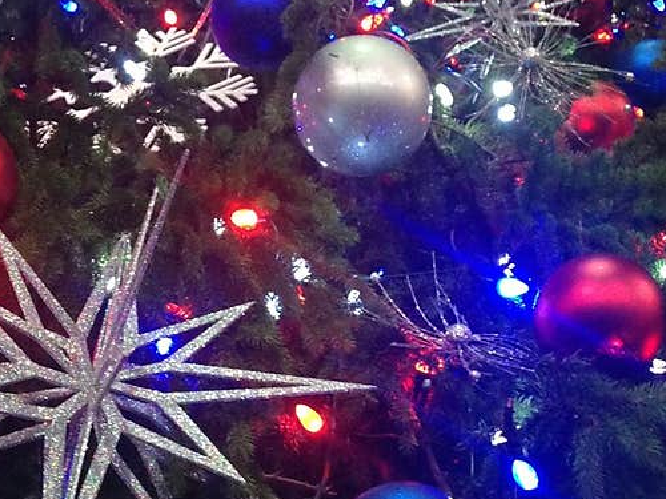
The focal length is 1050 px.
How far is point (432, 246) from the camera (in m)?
1.122
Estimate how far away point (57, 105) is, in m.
0.908
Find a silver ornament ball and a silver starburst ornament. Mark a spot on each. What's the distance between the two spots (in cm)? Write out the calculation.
Silver ornament ball: pixel (362, 105), depth ~ 91.3 cm
Silver starburst ornament: pixel (81, 390), depth ~ 73.3 cm
Difference in the image plane ~ 31.7 cm
Depth difference = 91.3 - 73.3 = 18.0 cm
Distance = sqrt(difference in the image plane**2 + depth difference**2) = sqrt(31.7**2 + 18.0**2) = 36.5 cm
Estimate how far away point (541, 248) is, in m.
1.023
